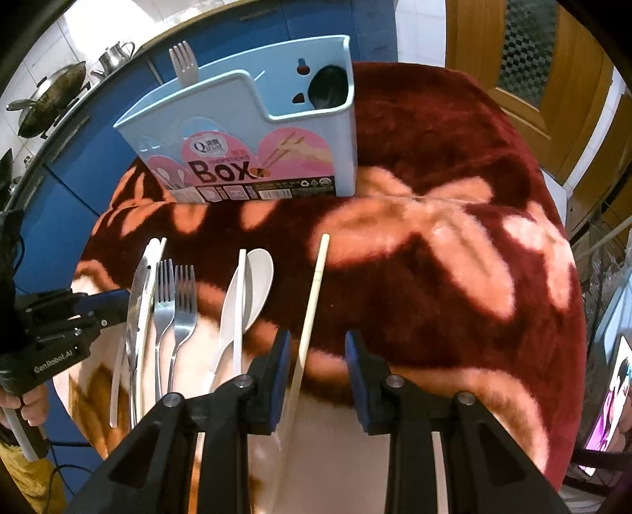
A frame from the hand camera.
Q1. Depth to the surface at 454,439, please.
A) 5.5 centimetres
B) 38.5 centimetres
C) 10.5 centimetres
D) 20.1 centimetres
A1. A) 5.5 centimetres

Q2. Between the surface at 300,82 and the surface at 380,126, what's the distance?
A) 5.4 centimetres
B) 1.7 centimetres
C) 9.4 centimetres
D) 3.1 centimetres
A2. C) 9.4 centimetres

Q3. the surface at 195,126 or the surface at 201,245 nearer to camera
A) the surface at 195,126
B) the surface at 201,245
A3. A) the surface at 195,126

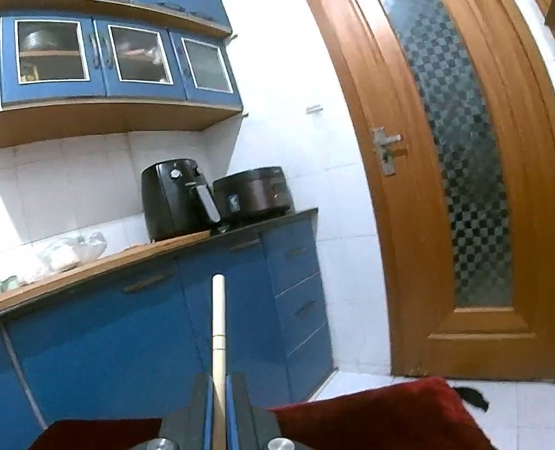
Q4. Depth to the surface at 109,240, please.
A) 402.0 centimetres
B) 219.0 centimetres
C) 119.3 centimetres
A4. C) 119.3 centimetres

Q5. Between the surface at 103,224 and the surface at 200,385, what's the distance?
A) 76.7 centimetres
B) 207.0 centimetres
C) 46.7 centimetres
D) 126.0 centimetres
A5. D) 126.0 centimetres

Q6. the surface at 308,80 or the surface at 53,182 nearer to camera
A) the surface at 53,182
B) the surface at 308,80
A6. A) the surface at 53,182

